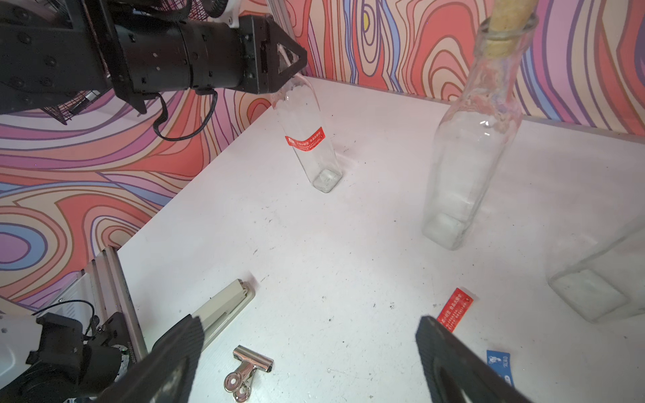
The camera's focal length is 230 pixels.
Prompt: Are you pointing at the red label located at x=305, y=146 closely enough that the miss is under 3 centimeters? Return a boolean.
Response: true

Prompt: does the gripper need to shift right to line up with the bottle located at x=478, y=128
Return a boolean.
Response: true

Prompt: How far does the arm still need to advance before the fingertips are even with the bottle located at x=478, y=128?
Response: The axial distance from the jaws to the bottle located at x=478, y=128 is 13.0 centimeters.

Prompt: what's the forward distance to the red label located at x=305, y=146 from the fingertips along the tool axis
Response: To be level with the red label located at x=305, y=146, the gripper must still advance 32.2 centimeters.

